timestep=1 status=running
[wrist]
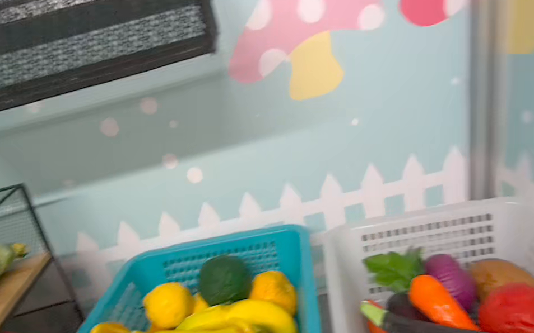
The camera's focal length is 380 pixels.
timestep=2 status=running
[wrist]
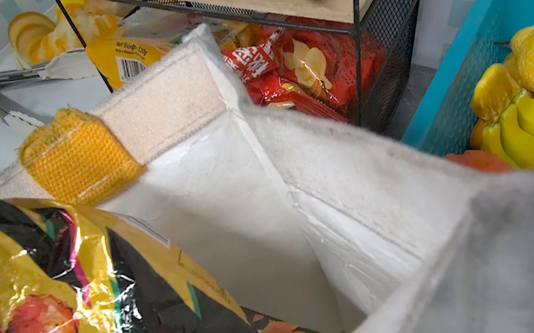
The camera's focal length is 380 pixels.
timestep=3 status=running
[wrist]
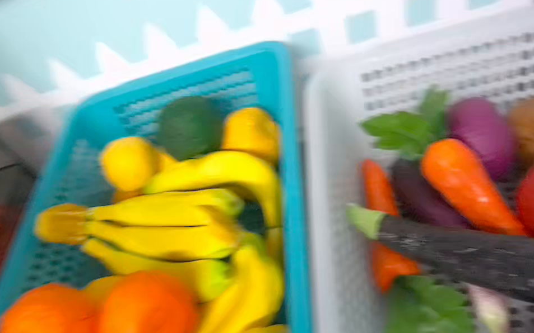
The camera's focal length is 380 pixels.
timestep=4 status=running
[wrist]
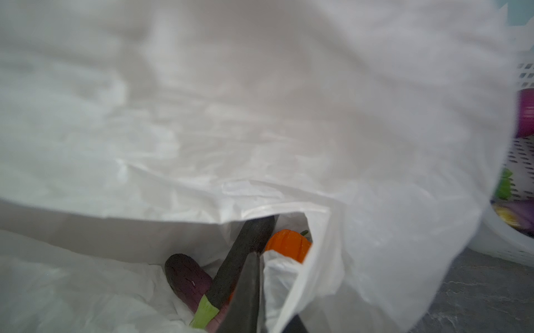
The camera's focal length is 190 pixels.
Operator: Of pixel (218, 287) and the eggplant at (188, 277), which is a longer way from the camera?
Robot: the eggplant at (188, 277)
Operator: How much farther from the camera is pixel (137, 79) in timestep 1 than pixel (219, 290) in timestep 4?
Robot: 11.4 inches
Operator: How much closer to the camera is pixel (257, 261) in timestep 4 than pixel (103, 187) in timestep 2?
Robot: 3.7 inches
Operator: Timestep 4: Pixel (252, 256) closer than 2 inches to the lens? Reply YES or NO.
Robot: NO
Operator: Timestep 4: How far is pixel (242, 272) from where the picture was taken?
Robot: 3.0 inches
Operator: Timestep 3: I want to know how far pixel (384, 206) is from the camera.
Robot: 13.3 inches
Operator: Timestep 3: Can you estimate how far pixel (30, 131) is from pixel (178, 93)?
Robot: 8.4 inches
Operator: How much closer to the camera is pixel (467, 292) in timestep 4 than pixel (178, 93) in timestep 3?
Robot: 8.7 inches
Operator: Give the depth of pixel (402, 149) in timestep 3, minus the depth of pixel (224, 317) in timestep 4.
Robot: 10.3 inches
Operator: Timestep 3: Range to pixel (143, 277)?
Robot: 11.3 inches
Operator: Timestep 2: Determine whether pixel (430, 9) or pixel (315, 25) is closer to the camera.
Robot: pixel (315, 25)
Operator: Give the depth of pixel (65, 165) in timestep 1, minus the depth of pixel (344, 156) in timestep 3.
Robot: 7.0 inches
